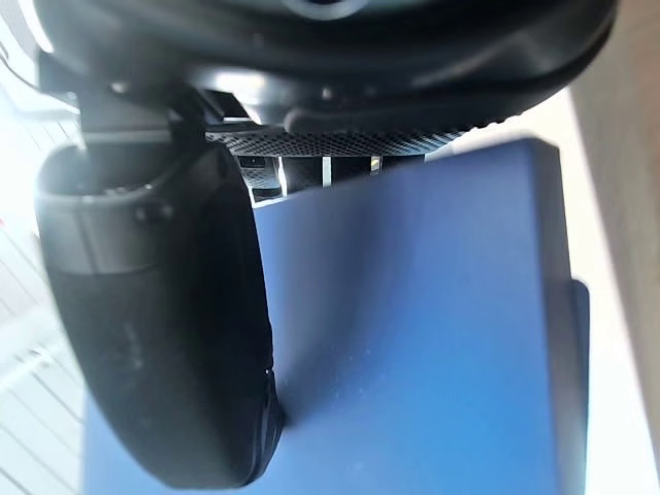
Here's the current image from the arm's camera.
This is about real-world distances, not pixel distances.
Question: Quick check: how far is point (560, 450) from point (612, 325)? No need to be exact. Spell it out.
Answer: Ten centimetres.

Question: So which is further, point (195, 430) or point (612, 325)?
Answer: Point (612, 325).

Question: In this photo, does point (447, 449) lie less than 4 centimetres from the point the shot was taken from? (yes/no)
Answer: No.

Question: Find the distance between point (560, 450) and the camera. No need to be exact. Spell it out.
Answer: Six centimetres.

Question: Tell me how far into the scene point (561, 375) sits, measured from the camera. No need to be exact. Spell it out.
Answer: Six centimetres.

